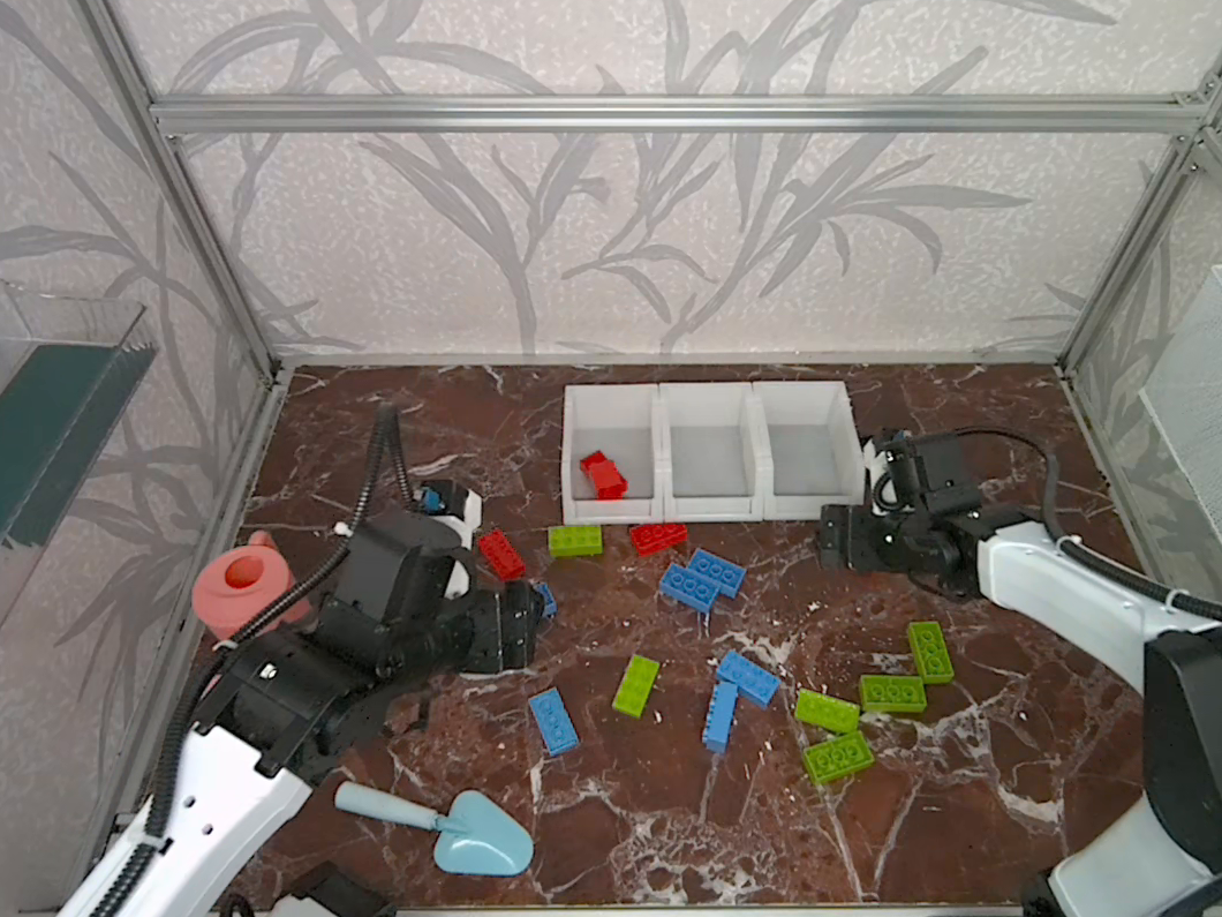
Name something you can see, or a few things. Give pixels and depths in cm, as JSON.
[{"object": "red lego below bins", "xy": [653, 540], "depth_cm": 102.1}, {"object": "green lego right flat", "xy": [879, 691], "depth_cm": 89.6}, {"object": "green lego upright", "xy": [935, 667], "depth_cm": 91.6}, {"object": "green lego", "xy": [631, 697], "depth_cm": 90.8}, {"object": "blue lego upright", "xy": [722, 720], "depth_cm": 87.1}, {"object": "blue lego", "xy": [550, 714], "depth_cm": 89.8}]
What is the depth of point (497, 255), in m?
1.13
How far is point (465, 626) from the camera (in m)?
0.65
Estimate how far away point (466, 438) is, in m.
1.15
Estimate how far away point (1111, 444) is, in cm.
118.8
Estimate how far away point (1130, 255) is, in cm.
110.0
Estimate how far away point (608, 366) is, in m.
1.23
